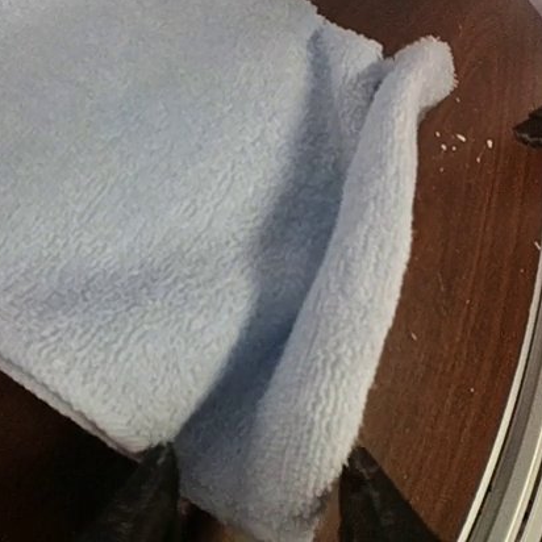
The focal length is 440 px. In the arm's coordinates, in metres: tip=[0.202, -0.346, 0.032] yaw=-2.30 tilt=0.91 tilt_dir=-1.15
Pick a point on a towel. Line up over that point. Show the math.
Towel: at (109, 154)
Spot straight below the gripper: (259, 469)
Error right in the image ≈ -0.040 m
Error up in the image ≈ 0.077 m
Image right, in the arm's axes = (cos(yaw), sin(yaw)) = (cos(-2.30), sin(-2.30)) = (-0.666, -0.746)
Image up, in the arm's axes = (-sin(yaw), cos(yaw)) = (0.746, -0.666)
Move = error right · image right + error up · image up = -0.040 · (-0.666, -0.746) + 0.077 · (0.746, -0.666) = (0.084, -0.021) m
New position = tip + move = (0.202, -0.346) + (0.084, -0.021) = (0.286, -0.367) m
Distance to move = √(0.084² + (-0.021)²) = 0.087 m
Lined up before the move (within 0.02 m)? 0.087 ≥ 0.02, so no
